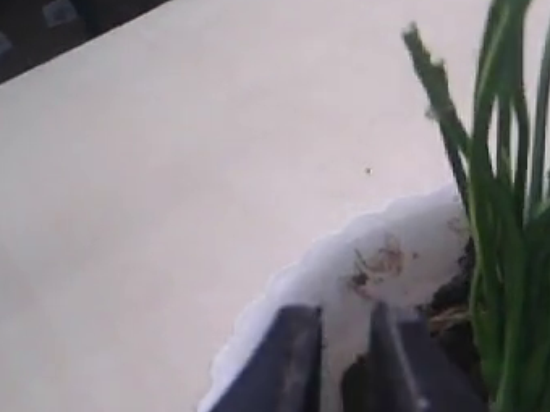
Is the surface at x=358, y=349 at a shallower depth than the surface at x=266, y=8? yes
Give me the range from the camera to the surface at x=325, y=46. 557 millimetres
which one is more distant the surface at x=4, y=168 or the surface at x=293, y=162 the surface at x=4, y=168
